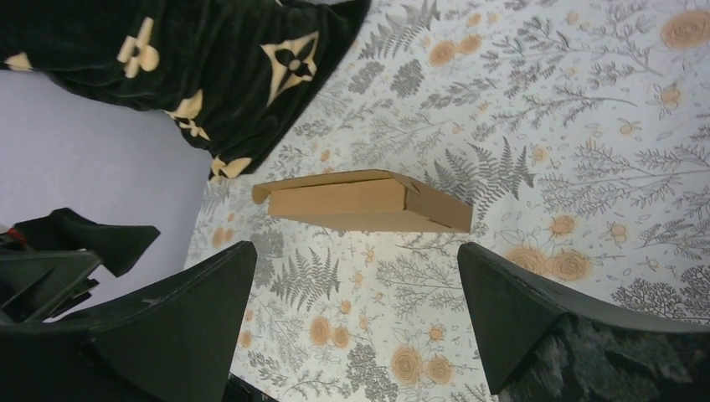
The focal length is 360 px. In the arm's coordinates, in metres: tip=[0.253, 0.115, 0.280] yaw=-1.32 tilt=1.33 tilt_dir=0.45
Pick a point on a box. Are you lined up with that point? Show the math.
Box: pixel (366, 200)
Where the gripper would land if lowered vertically: (541, 306)
Gap right in the picture: about -0.103 m
Gap up in the picture: about 0.093 m
Picture right, in the arm's axes = (cos(yaw), sin(yaw)) = (cos(-1.32), sin(-1.32)) = (0.248, -0.969)
Picture up, in the arm's axes = (-sin(yaw), cos(yaw)) = (0.969, 0.248)
Move = gap right * picture right + gap up * picture up = -0.103 * (0.248, -0.969) + 0.093 * (0.969, 0.248) = (0.065, 0.123) m
Target = tip + move = (0.253, 0.115) + (0.065, 0.123) = (0.318, 0.238) m
Length of the move = sqrt(0.065^2 + 0.123^2) = 0.139 m
Lined up (within 0.02 m)? 0.139 >= 0.02, so no
